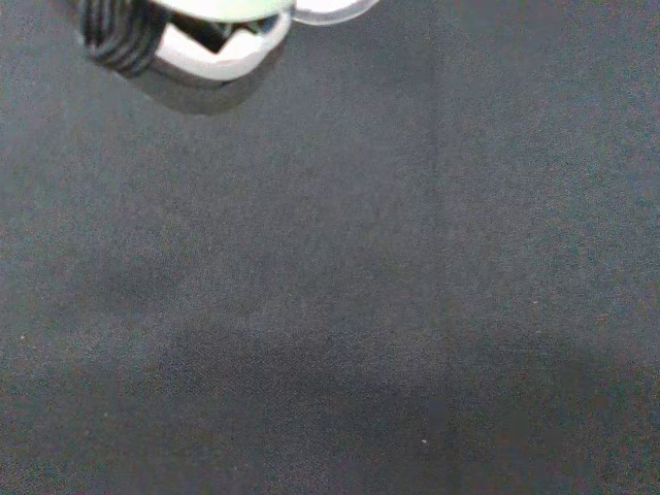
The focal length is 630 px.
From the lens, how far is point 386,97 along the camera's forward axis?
9.72 inches

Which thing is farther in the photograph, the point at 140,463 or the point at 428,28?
the point at 428,28

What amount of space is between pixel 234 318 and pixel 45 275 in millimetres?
62

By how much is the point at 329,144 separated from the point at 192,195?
0.054m

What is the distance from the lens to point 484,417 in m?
0.186

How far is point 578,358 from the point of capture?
19.6cm

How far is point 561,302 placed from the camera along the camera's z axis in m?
0.206

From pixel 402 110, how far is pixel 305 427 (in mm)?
127

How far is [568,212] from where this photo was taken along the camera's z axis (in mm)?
223

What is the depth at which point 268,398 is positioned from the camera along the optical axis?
186 millimetres

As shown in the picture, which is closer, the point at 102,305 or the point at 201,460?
the point at 201,460

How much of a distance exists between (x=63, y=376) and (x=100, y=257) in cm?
4.0

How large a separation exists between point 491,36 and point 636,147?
7.5 centimetres

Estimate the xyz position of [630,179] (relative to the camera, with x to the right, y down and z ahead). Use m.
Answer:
(0.108, -0.025, 0.231)

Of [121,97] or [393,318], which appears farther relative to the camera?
[121,97]

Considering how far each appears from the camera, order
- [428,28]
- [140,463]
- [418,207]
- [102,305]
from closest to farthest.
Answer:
[140,463]
[102,305]
[418,207]
[428,28]

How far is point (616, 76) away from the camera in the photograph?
0.845ft

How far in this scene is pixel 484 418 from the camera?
18.6 cm

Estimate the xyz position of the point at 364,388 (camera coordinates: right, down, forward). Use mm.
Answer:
(9, 42, 189)

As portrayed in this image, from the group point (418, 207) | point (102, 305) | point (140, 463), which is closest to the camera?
point (140, 463)

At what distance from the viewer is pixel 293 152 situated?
0.232m

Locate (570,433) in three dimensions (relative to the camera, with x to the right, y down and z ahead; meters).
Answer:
(0.069, 0.054, 0.184)

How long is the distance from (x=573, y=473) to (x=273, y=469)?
8.4 centimetres
